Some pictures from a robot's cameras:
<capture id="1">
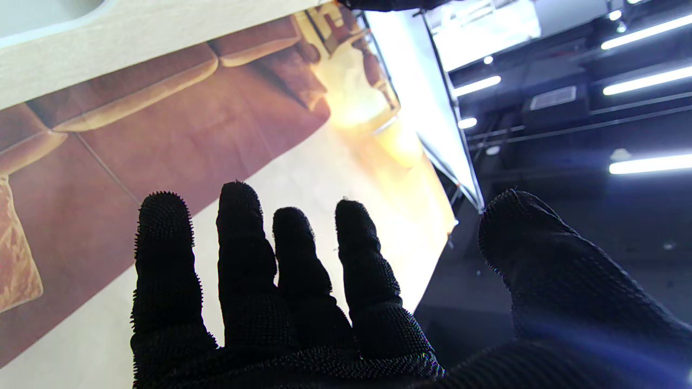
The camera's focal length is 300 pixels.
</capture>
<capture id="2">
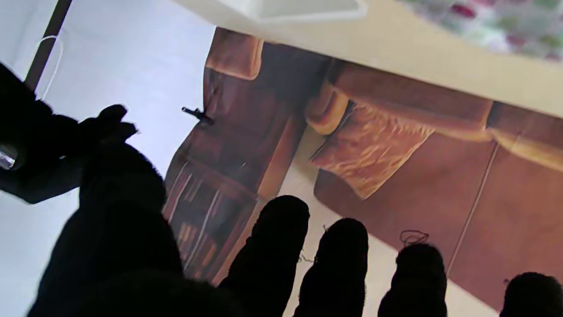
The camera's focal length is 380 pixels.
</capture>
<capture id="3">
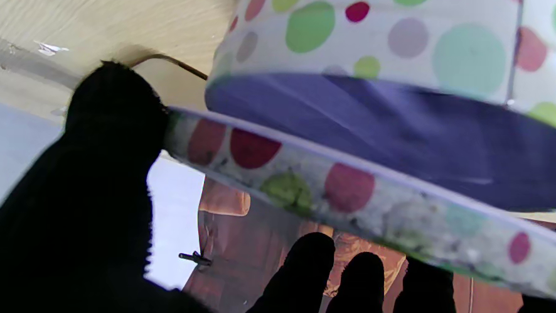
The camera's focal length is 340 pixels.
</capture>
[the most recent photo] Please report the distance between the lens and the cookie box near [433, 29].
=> around 6.5 centimeters
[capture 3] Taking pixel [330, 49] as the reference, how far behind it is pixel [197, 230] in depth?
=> around 96.2 centimeters
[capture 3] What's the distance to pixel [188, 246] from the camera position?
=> around 105.0 centimeters
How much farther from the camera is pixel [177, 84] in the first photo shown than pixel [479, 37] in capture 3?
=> 64.4 centimeters
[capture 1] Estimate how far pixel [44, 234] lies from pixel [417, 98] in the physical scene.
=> around 131.2 centimeters
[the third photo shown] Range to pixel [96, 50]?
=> around 30.9 centimeters
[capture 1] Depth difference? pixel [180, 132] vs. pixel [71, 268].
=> around 12.3 centimeters
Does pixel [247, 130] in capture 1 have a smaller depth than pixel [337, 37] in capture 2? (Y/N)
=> N
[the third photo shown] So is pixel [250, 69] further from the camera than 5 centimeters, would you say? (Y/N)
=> Y
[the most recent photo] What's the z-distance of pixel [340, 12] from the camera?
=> around 7.2 centimeters
